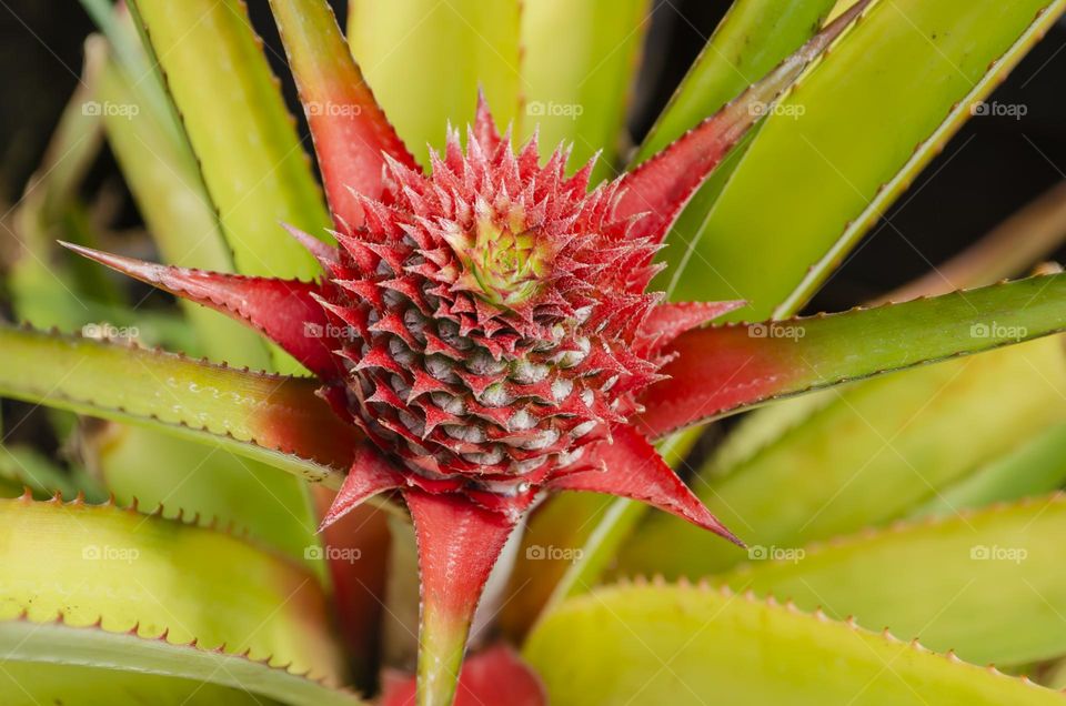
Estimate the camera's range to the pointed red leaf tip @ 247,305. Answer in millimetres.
Along the camera's viewing axis, the pointed red leaf tip @ 247,305 is 285 mm out.
